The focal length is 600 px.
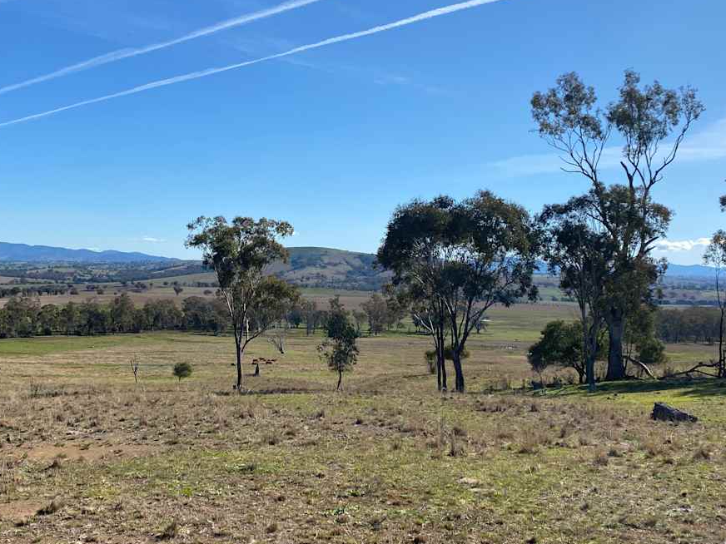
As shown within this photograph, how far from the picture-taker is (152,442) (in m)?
20.4

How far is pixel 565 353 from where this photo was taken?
57008mm

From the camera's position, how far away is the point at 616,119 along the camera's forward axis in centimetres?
4802

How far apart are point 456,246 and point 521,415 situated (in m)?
19.9

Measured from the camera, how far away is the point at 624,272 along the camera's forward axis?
46122 millimetres

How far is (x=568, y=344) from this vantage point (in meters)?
56.6

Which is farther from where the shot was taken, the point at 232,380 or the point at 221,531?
the point at 232,380

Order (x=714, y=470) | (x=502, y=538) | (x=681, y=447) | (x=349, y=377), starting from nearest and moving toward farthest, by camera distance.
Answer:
(x=502, y=538), (x=714, y=470), (x=681, y=447), (x=349, y=377)

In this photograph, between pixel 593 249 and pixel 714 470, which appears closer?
pixel 714 470

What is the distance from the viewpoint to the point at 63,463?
673 inches

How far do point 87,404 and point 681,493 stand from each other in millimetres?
25563

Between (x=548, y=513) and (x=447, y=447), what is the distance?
23.1 ft

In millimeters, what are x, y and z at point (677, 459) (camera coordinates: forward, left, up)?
(17561, -8447, -5048)

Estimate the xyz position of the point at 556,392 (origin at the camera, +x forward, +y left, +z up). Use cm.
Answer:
(4311, -1306, -813)

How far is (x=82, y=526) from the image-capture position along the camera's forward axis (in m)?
11.7

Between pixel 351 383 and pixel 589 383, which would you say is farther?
pixel 351 383

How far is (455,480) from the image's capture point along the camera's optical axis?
15377 millimetres

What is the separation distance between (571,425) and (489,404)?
22.8 feet

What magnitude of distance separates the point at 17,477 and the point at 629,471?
15814 millimetres

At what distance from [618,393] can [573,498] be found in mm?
28055

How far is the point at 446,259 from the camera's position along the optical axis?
151 feet

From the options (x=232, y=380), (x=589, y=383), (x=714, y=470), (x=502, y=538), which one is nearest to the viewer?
(x=502, y=538)

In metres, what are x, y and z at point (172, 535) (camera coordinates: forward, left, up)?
(11.35, 3.61, -4.95)
